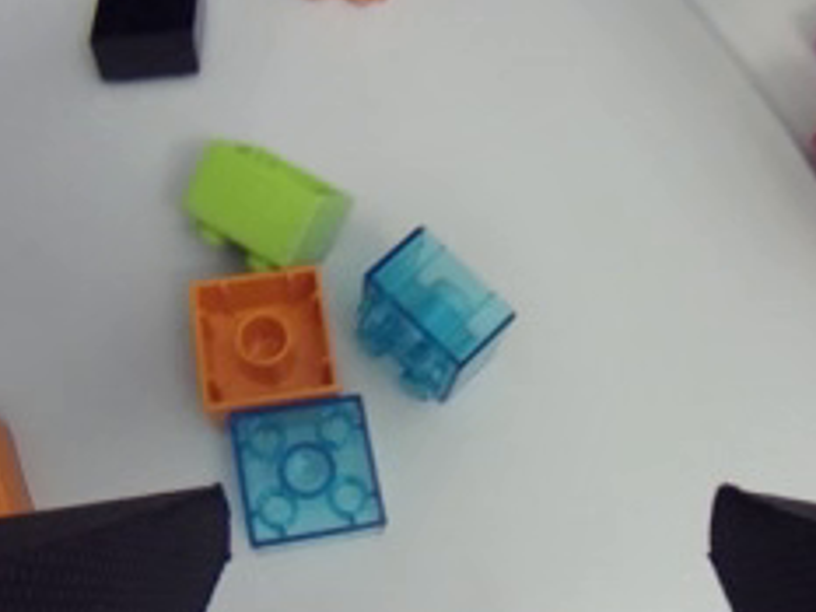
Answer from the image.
> Suppose the orange brick at (257,312) was accidentally set down in the translucent blue brick at (429,312)'s spot. To return it, should it go right or left in this view?
a) left
b) right
a
> If you stuck a marker halfway between the translucent blue brick at (429,312) and the orange brick at (257,312), which side of the marker would the translucent blue brick at (429,312) be on, left or right?
a) left
b) right
b
